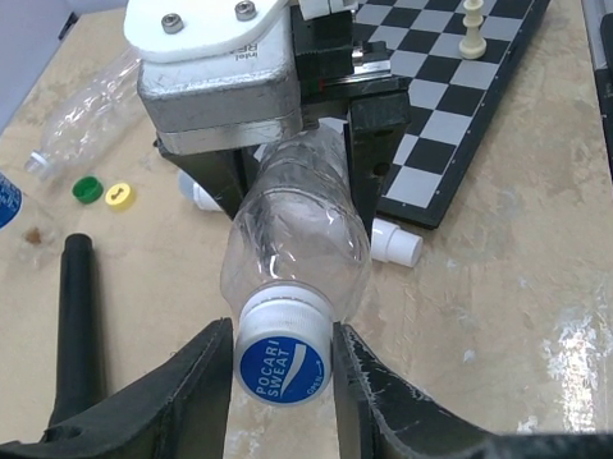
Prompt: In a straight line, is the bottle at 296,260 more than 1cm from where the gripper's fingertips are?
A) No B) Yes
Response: B

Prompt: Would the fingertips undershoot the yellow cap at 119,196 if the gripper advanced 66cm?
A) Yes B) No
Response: B

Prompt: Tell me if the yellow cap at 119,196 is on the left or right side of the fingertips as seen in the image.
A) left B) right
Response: A

